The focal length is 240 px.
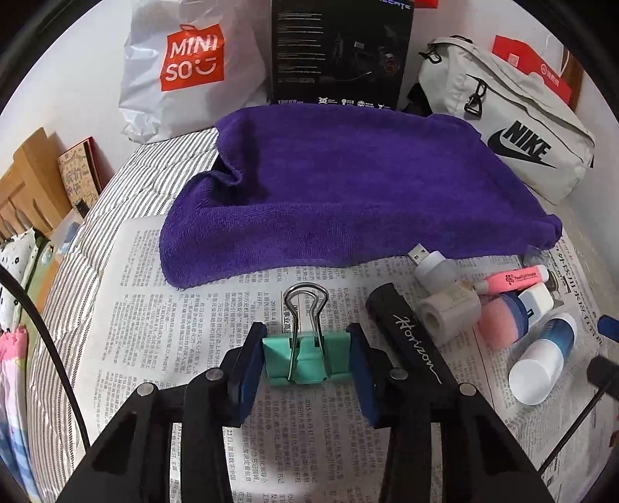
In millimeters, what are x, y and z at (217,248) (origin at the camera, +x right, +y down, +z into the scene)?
(-52, -12, 133)

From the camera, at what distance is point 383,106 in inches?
12.46

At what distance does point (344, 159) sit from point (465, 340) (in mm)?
196

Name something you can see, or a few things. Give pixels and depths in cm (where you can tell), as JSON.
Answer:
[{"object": "teal binder clip", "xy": [308, 358], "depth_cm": 10.5}, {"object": "grey cylinder", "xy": [449, 313], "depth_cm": 10.5}, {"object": "white USB plug", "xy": [433, 265], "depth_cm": 13.1}, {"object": "blue-white bottle", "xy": [542, 360]}, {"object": "grey Nike bag", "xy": [515, 139]}, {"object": "black pen case", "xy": [410, 333], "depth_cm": 11.5}]

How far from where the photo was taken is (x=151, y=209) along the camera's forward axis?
188 mm

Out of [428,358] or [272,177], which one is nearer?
[428,358]

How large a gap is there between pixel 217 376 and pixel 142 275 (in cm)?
11.7

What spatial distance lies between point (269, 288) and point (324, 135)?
0.682 ft

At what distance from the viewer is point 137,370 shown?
105mm

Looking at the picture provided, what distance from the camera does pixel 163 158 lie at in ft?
0.80

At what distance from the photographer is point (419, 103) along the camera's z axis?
33.8cm

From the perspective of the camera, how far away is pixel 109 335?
115 millimetres

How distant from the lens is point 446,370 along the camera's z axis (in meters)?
0.10

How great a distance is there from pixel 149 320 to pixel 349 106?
12.12 inches

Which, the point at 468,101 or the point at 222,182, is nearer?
the point at 222,182

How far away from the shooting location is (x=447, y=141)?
25.8cm

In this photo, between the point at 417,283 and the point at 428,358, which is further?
the point at 417,283

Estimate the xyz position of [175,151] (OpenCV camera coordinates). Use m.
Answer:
(-0.173, -0.155, 0.253)
